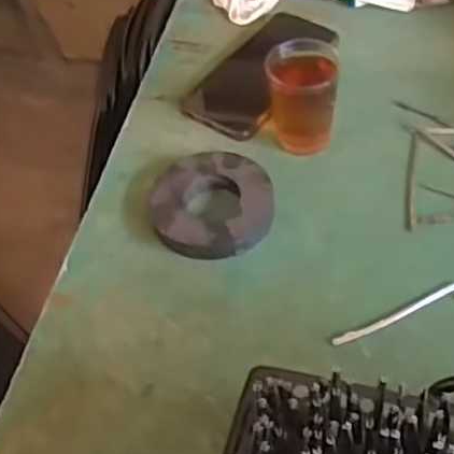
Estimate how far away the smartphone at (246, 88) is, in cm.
66.2
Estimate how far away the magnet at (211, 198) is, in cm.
54.6
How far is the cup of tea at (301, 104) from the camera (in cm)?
57.3
